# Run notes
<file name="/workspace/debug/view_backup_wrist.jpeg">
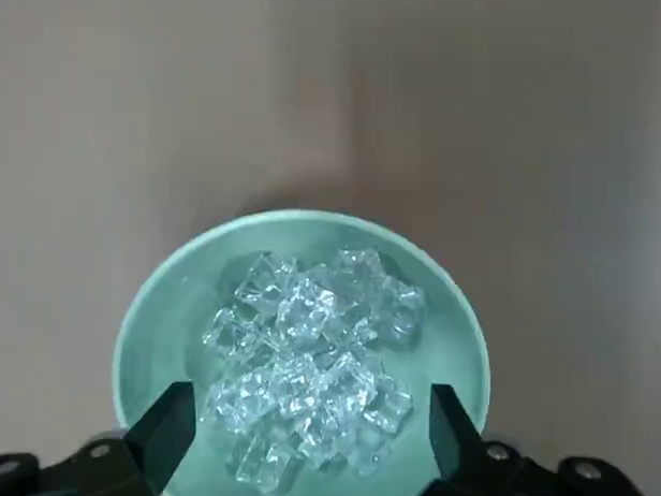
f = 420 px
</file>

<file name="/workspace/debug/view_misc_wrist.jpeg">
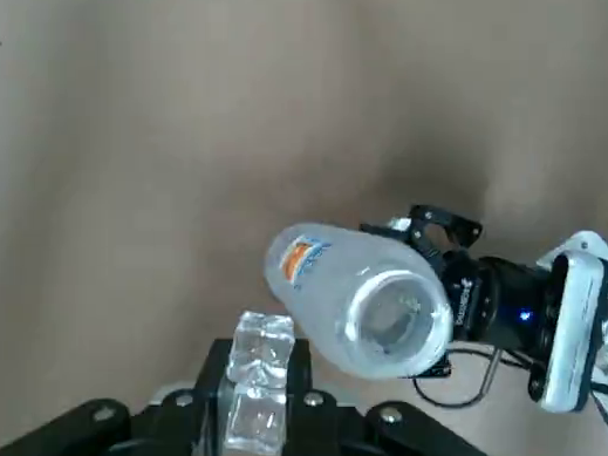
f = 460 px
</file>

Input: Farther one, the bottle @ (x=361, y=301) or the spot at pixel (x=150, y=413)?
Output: bottle @ (x=361, y=301)
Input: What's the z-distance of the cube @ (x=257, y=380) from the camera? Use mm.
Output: 138
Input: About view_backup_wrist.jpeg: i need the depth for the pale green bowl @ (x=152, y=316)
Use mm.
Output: 150
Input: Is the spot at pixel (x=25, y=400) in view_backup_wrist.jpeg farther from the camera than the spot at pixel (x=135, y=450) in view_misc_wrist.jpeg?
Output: yep
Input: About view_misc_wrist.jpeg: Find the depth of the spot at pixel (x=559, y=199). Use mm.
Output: 555
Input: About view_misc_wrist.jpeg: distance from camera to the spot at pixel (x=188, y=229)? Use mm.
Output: 455
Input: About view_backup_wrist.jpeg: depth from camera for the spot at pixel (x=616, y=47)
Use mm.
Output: 177
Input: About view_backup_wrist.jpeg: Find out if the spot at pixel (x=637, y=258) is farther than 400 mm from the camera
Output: nope
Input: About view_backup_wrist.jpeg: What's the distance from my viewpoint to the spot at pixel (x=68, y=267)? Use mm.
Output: 194
